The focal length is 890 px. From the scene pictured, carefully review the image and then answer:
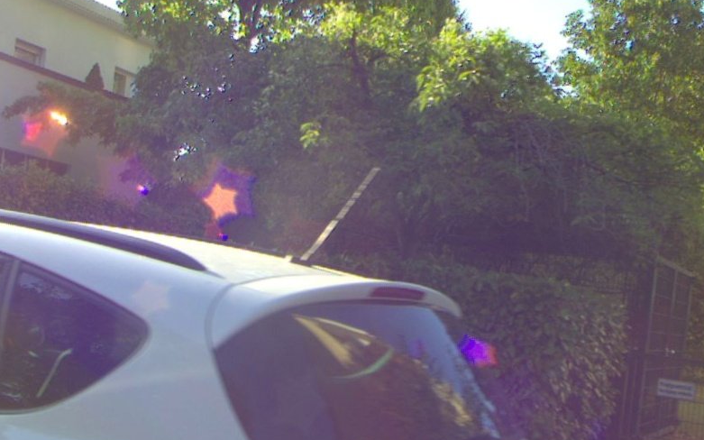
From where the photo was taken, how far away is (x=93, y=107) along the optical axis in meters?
16.2

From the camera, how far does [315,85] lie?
27.8ft

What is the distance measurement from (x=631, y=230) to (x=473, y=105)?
2414 mm

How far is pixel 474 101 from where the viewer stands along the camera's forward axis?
8.32 m

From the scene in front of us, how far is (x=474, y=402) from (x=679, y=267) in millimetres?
9183

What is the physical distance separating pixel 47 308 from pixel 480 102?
6.54 meters

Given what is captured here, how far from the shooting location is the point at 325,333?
1967 mm

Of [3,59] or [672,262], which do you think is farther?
[3,59]

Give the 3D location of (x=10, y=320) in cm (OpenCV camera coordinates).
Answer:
(-83, 23, 211)

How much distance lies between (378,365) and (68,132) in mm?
17887

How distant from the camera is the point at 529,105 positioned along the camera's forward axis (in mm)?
7450

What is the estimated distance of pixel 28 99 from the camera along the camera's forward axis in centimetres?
1653

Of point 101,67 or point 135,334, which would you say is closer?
point 135,334

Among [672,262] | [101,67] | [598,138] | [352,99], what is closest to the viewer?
[598,138]

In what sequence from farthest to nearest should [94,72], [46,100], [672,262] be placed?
[94,72]
[46,100]
[672,262]

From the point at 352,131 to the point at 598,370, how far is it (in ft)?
10.1

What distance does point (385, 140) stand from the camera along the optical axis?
330 inches

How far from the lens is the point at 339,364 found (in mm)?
1909

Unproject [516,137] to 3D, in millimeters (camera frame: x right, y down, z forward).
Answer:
(1436, -695, 8043)

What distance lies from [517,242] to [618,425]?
9.31 feet

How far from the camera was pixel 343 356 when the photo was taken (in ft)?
6.31

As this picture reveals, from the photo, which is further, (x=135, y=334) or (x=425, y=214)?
(x=425, y=214)

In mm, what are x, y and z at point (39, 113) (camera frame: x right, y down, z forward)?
(-5689, -1850, 16031)
